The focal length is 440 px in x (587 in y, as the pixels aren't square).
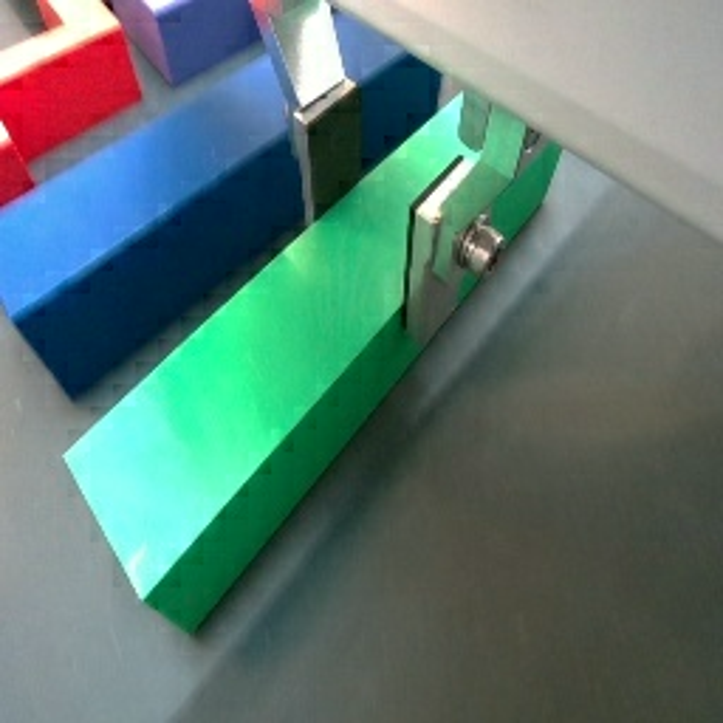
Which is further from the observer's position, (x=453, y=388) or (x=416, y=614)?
(x=453, y=388)

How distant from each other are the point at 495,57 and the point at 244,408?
0.091 m

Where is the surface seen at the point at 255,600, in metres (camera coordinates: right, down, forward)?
(-0.029, 0.054, 0.131)

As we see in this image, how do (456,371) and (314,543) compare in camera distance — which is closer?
(314,543)

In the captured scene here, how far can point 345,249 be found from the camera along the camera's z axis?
151 millimetres

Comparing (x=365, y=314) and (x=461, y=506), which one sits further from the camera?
(x=365, y=314)

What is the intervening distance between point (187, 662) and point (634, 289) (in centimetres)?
15.1

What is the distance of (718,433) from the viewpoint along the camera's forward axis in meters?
0.079

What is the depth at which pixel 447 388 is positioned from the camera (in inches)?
6.27

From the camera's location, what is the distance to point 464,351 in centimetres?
16.9

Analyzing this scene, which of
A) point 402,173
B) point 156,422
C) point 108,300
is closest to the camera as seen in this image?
point 156,422

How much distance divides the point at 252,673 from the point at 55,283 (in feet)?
0.340

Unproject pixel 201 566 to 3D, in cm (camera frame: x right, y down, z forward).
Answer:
(-4.1, 4.2, 11.9)

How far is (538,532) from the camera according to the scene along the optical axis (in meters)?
0.087

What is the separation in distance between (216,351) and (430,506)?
0.232ft

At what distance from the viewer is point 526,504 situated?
0.306 ft

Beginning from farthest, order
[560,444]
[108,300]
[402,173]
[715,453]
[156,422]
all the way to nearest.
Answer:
[402,173]
[108,300]
[156,422]
[560,444]
[715,453]

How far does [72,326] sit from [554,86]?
5.74 inches

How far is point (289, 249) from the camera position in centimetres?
15.0

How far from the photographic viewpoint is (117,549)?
110mm

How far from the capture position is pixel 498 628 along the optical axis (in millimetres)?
77

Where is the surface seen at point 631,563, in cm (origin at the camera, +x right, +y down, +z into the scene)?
(4.6, 2.5, 7.2)

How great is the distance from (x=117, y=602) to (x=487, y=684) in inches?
4.34
